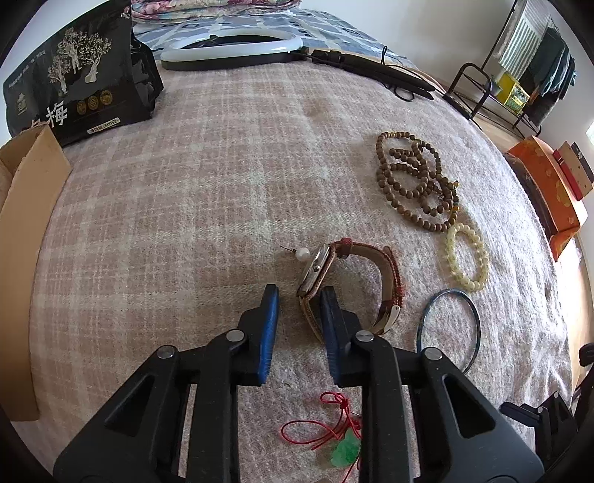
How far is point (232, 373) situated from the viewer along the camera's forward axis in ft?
0.197

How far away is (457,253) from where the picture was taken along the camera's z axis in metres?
0.157

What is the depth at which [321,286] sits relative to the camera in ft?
0.424

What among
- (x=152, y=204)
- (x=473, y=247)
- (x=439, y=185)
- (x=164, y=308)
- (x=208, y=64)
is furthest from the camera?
(x=208, y=64)

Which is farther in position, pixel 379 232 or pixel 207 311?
pixel 379 232

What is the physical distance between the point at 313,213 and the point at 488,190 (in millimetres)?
238

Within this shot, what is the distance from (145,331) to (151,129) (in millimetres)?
183

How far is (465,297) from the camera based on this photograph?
0.138m

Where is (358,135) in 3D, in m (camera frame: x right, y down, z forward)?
(0.059, -0.096, 0.203)

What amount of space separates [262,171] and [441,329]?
17.3 cm

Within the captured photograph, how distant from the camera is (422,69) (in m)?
1.304

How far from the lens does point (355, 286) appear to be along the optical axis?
0.133 metres

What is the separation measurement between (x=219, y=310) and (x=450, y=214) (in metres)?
0.196

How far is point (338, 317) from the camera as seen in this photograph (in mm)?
91

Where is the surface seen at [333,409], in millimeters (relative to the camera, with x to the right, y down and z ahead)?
(19, 96, 98)

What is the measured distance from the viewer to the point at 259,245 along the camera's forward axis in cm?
13.6

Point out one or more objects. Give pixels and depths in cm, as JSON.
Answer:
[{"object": "red-strapped wristwatch", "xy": [349, 282], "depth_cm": 13.3}, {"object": "loose white pearl pin", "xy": [303, 253], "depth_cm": 13.6}, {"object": "checked pink-and-cream blanket", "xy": [185, 193], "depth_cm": 14.6}]

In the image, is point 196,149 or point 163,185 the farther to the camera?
point 196,149
